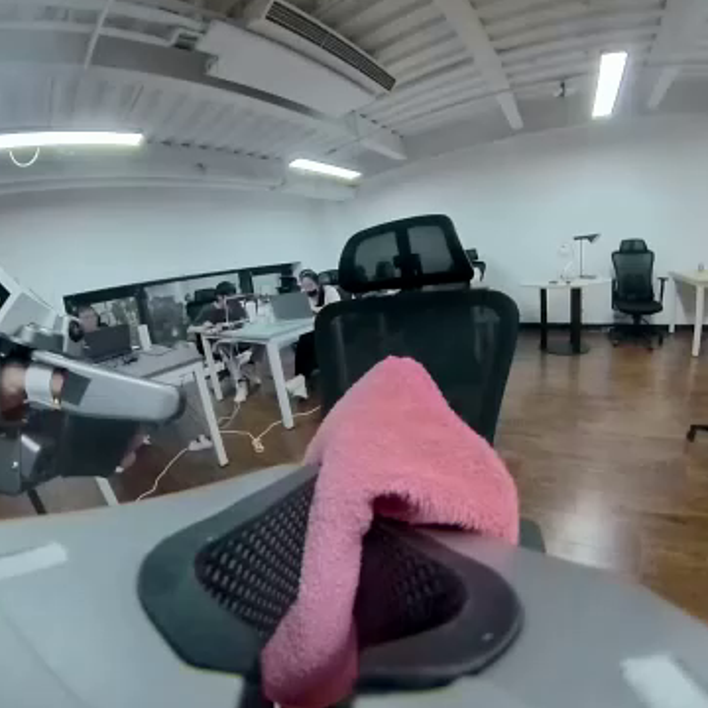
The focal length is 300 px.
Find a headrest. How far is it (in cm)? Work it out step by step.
Pixel: (408, 254)
Edges: (399, 220), (407, 288)
Size in the image = sqrt((407 - 399)^2 + (288 - 220)^2) = 68 px
Actual size: about 16.8 cm
Distance from the camera = focal length * actual size / size in the image = 300 * 16.8 / 68 = 74.1 cm
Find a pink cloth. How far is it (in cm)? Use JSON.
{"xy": [390, 453], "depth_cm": 9.2}
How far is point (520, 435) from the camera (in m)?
1.603
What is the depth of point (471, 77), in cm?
232.3
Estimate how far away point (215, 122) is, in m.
2.673
